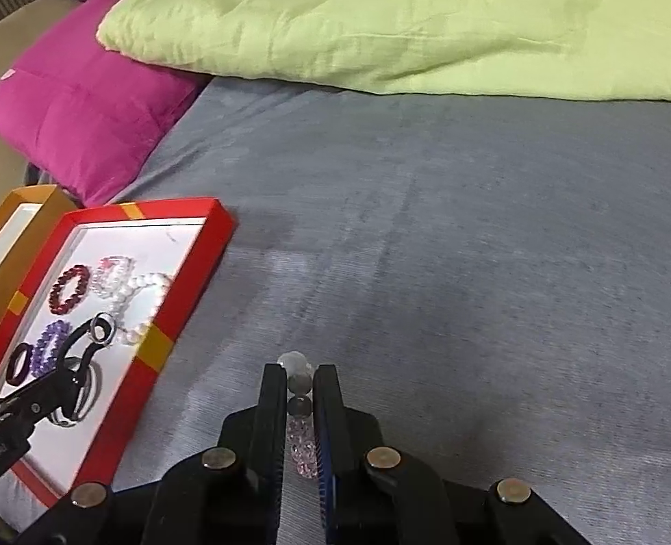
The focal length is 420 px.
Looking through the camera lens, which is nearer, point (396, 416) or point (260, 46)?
point (396, 416)

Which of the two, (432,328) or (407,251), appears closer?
(432,328)

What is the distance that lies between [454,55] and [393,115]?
0.276 ft

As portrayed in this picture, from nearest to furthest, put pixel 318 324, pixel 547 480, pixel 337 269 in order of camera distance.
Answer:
pixel 547 480 → pixel 318 324 → pixel 337 269

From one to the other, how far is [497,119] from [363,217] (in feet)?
0.490

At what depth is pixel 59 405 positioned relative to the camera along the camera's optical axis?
0.184 m

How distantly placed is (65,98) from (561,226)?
1.928ft

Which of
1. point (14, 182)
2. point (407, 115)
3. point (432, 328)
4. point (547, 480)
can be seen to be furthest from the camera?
point (14, 182)

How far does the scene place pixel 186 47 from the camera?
40.8 cm

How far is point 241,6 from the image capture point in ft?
1.270

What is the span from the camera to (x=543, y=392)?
0.182 m

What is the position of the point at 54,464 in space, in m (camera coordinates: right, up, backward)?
(-0.209, -0.149, -0.242)

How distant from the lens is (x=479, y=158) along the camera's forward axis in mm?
297

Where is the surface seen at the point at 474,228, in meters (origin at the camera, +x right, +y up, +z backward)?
(0.089, 0.028, -0.259)

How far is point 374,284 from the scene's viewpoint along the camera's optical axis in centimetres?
25.9

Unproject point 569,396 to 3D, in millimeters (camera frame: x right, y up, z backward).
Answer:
(114, -60, -175)

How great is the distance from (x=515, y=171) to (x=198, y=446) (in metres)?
0.277

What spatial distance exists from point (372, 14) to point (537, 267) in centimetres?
27.6

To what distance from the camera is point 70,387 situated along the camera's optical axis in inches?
7.67

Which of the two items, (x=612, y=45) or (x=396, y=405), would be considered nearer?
(x=396, y=405)

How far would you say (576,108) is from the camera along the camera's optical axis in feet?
0.980

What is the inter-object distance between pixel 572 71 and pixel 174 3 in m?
0.436

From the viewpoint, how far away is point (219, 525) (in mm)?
62
